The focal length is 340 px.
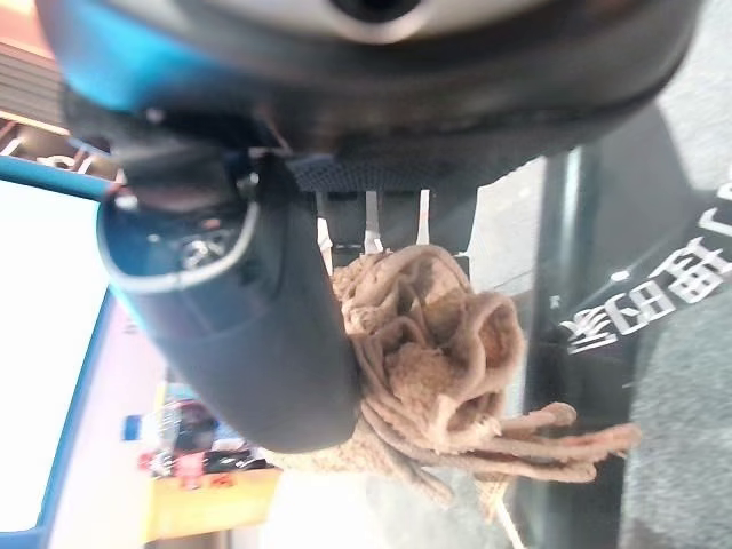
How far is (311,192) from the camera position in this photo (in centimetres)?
7.6

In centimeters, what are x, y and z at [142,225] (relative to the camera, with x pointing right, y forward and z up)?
(-3.9, 6.0, 1.1)

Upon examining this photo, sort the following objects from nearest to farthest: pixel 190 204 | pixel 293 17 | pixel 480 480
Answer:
pixel 293 17, pixel 190 204, pixel 480 480

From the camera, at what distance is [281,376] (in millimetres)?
78

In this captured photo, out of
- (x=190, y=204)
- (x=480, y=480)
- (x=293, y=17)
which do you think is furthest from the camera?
(x=480, y=480)

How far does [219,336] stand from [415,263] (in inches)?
2.35

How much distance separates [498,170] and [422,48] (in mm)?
33

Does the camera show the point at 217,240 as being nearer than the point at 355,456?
Yes

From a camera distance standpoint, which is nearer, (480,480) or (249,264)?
(249,264)

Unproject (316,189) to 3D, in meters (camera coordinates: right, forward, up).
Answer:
(-0.011, 0.075, 0.022)

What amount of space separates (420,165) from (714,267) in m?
0.16

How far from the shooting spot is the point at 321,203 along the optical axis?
5.12 inches

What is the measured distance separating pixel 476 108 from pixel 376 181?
26 mm

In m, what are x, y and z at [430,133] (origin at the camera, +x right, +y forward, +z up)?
(0.010, 0.055, 0.025)

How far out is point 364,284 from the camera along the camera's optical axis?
0.12 meters

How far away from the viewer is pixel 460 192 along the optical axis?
0.309 ft

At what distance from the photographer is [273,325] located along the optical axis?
6.8 centimetres

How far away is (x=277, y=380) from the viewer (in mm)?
78

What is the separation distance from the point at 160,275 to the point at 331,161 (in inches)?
1.40

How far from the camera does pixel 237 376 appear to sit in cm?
7.3

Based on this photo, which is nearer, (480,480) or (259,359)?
(259,359)

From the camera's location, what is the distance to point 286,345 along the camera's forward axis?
7.3 cm
